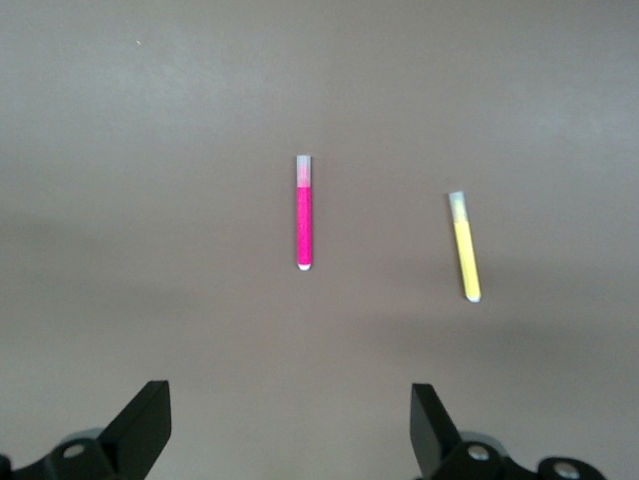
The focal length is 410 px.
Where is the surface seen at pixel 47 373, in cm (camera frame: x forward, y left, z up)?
(53.4, 36.0, -17.6)

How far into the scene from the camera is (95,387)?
0.53 metres

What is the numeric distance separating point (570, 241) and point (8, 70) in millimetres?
672

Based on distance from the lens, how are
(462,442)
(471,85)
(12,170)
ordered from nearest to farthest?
(462,442) < (471,85) < (12,170)

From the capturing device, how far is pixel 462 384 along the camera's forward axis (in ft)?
1.66

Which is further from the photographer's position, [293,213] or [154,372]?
[154,372]

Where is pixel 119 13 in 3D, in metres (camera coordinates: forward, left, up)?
(0.447, 0.219, 0.248)

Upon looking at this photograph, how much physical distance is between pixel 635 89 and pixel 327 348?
0.45m

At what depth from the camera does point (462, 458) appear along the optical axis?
102mm

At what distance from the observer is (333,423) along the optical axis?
1.722ft

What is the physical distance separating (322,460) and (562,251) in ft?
1.31

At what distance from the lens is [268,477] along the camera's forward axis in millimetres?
545

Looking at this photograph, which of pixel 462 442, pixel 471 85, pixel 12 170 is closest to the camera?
pixel 462 442

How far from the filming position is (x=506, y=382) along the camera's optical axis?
502mm

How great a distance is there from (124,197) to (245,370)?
259 mm

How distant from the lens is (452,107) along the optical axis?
447 millimetres

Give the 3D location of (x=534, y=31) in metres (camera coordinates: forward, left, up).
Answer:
(0.428, -0.227, 0.220)

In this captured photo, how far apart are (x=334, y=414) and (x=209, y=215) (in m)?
0.30

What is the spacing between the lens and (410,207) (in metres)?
0.47

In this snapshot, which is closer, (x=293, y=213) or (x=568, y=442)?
(x=293, y=213)

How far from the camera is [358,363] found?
507 millimetres

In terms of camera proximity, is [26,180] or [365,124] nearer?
[365,124]

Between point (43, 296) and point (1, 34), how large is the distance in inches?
12.05
